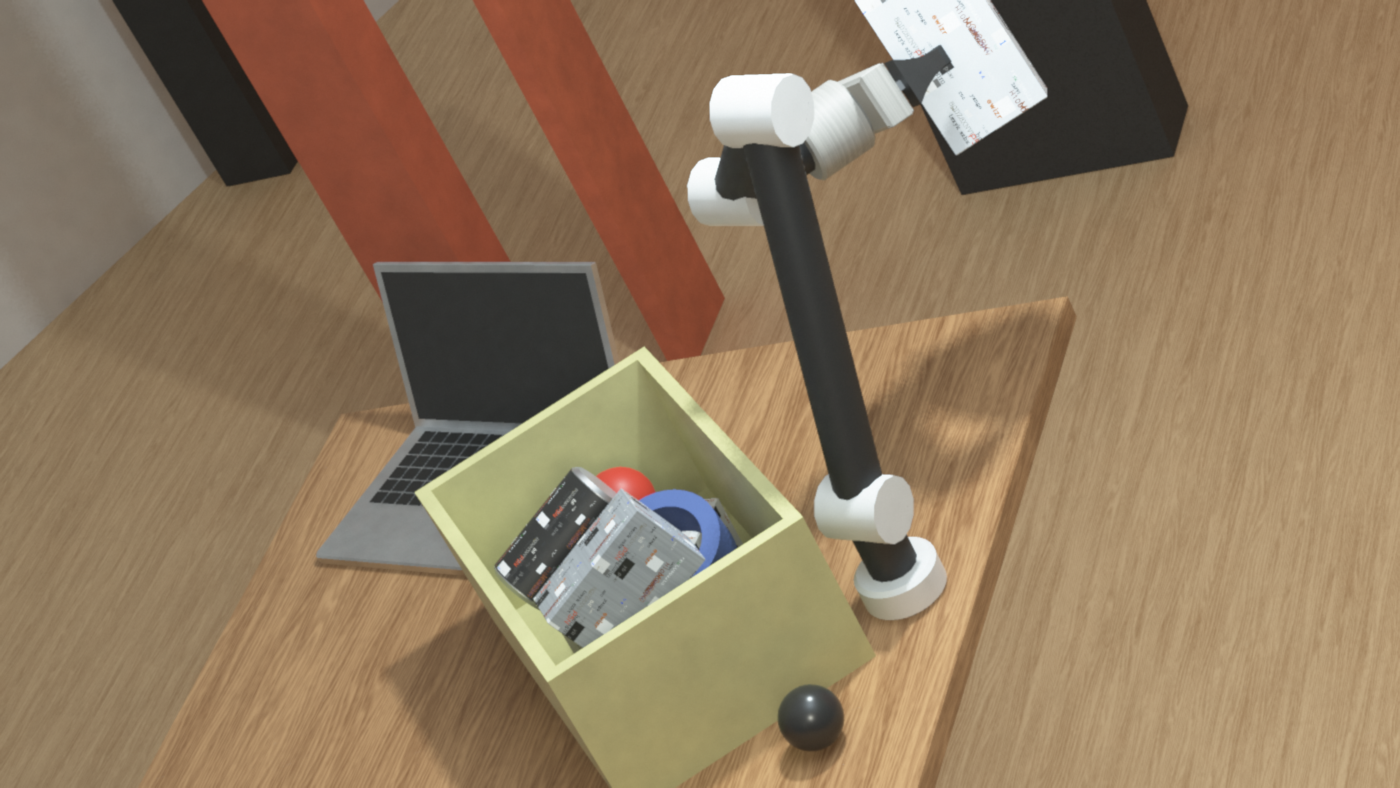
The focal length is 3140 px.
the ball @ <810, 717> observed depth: 2.7 m
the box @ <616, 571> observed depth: 2.7 m
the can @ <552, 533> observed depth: 2.8 m
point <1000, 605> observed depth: 4.2 m
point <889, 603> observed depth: 2.8 m
